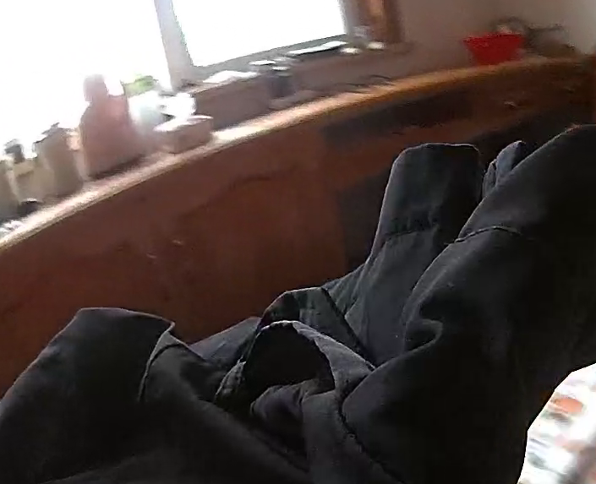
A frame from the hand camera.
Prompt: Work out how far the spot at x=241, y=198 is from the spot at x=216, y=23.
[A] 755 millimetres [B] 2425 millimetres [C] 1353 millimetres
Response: [A]

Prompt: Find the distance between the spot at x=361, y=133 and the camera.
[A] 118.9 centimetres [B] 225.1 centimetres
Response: [A]

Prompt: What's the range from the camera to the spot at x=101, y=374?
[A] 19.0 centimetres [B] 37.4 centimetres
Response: [A]

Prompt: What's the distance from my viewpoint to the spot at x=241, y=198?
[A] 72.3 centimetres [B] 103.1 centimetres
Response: [B]

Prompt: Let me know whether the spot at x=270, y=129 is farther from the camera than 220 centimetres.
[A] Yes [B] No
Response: [B]

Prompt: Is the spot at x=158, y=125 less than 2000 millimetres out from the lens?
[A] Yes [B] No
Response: [A]

